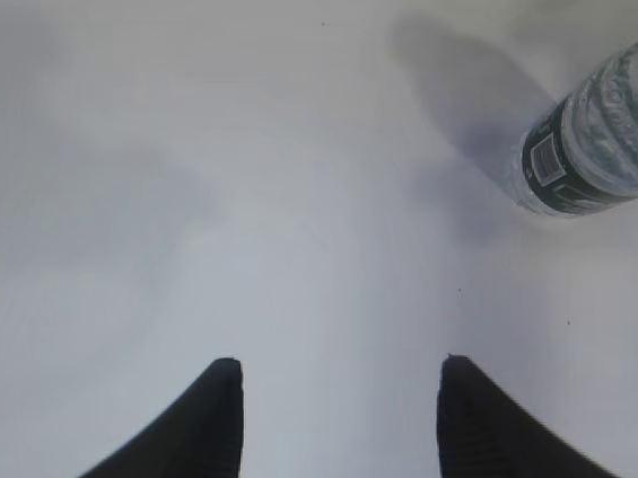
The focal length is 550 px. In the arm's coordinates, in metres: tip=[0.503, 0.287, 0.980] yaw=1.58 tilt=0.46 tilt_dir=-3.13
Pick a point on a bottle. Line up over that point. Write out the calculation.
Bottle: pixel (612, 145)
Where the gripper would land: (335, 339)
Gap right in the image ≈ 0.110 m
Gap up in the image ≈ 0.084 m
Image right, in the arm's axes = (cos(yaw), sin(yaw)) = (cos(1.58), sin(1.58)) = (-0.009, 1.000)
Image up, in the arm's axes = (-sin(yaw), cos(yaw)) = (-1.000, -0.009)
Move = gap right × image right + gap up × image up = 0.110 × (-0.009, 1.000) + 0.084 × (-1.000, -0.009) = (-0.085, 0.109) m
New position = tip + move = (0.503, 0.287) + (-0.085, 0.109) = (0.418, 0.396) m
Length of the move = √((-0.085)² + 0.109²) = 0.138 m
Lined up already (within 0.02 m)? 0.138 ≥ 0.02, so no
